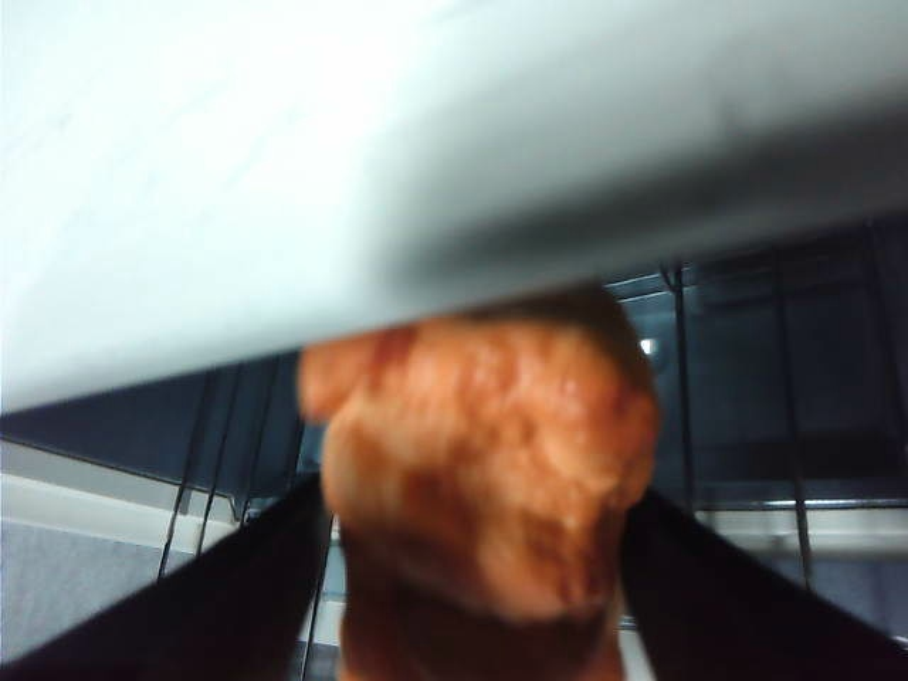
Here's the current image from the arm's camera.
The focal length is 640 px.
For the fingers to point straight at the golden-orange bread located at (490, 440), how much horizontal and vertical travel is needed? 0.2 centimeters right; 2.9 centimeters up
